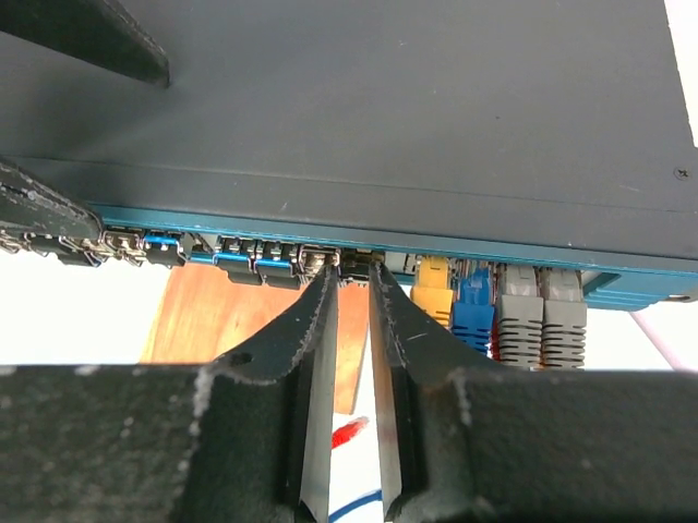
Depth to the seated yellow plug at pixel (433, 289), please. Reply in plain English.
Answer: Its depth is about 14.3 centimeters.
is point (630, 158) closer than 7 centimeters to the camera
Answer yes or no.
Answer: no
Checking: how far is point (28, 333) from the seated yellow plug at pixel (433, 289)? Reply in plain English.
Answer: Roughly 48.9 centimeters in a straight line.
Tell me the distance from the camera to point (651, 175). Reply in plain English.
Answer: Close to 14.3 centimeters.
